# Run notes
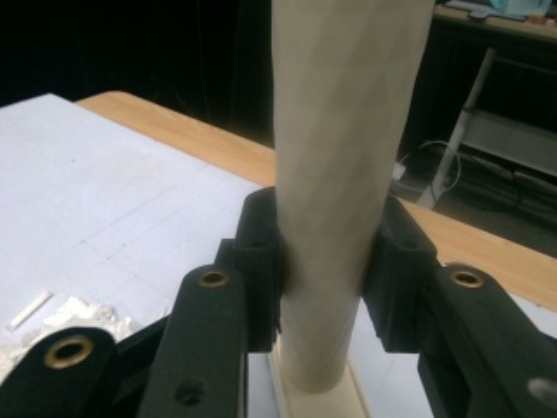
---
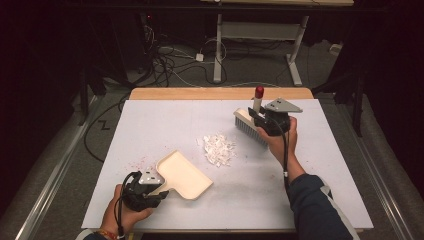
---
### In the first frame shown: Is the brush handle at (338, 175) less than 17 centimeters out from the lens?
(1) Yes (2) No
1

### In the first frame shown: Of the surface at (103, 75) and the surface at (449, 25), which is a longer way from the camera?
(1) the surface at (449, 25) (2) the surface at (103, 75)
2

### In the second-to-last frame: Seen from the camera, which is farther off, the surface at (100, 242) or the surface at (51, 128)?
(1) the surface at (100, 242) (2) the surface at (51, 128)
2

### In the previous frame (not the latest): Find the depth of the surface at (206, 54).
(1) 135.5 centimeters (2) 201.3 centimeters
1

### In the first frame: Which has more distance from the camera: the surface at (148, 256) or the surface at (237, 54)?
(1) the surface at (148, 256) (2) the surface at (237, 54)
2

